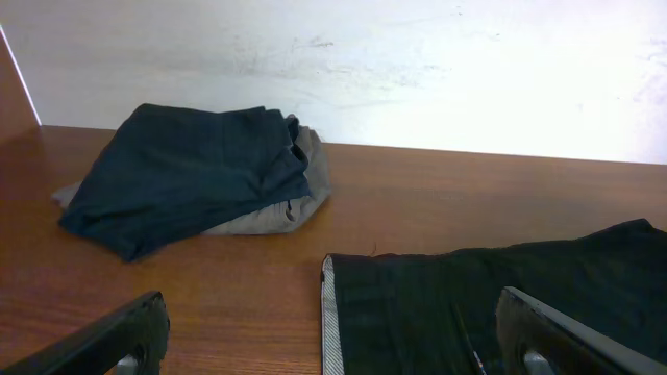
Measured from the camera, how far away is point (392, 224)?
421 millimetres

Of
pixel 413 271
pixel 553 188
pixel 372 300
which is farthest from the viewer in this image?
pixel 553 188

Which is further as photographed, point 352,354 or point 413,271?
point 413,271

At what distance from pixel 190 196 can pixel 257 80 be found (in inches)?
11.00

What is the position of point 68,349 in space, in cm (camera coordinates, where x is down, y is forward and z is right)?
(3.0, 6.3, -5.0)

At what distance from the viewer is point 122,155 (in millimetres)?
423

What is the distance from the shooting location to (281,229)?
1.249 feet

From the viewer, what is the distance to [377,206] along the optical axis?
0.452 m

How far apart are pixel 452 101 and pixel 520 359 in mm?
553

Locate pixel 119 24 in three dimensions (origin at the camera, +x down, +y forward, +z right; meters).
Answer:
(-0.259, 0.528, -0.339)

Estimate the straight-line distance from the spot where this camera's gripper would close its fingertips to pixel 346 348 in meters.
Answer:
0.193

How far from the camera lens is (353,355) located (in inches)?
10.24

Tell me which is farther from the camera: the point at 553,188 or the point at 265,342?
the point at 553,188

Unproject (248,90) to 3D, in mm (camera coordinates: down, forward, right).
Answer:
(-168, 577, -146)

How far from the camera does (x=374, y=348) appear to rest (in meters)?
0.265

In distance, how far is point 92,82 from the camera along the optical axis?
0.577 m

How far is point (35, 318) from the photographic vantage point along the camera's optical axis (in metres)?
0.277

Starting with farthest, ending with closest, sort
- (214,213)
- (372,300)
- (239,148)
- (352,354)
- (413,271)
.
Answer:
(239,148) → (214,213) → (413,271) → (372,300) → (352,354)

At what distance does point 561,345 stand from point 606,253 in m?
0.397

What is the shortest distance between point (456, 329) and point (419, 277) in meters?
0.059

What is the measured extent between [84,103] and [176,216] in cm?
40.7

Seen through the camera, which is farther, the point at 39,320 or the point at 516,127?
the point at 516,127

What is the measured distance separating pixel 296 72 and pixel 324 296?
38.9 cm

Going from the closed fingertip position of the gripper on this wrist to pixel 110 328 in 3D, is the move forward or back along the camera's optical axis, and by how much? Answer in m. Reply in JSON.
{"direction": "back", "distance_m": 0.023}

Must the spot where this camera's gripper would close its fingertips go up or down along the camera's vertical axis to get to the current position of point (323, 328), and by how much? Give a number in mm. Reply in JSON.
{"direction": "down", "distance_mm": 83}

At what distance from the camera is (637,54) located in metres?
0.533

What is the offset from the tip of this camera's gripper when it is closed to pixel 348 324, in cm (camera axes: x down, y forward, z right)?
(8.0, 18.7, 1.3)
